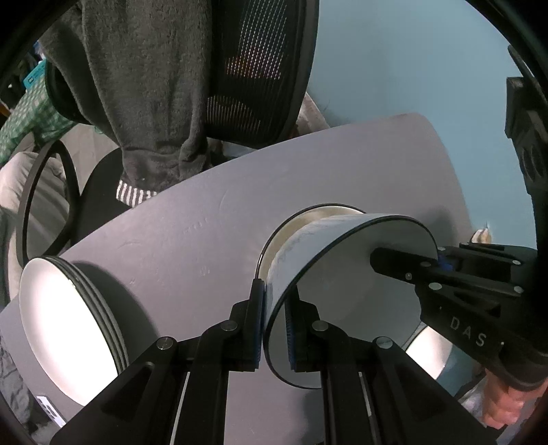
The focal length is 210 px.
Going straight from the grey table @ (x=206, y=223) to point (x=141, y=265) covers 7.4 cm.
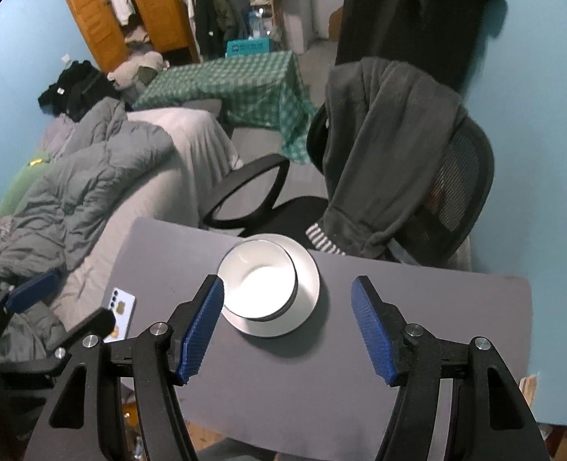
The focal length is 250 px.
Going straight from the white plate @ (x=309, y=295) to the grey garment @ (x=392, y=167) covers 29.5 cm.
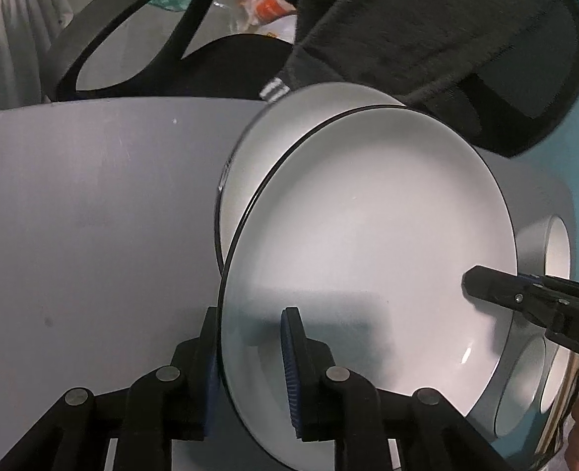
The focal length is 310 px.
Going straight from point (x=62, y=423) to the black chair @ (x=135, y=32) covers 107.8 cm.
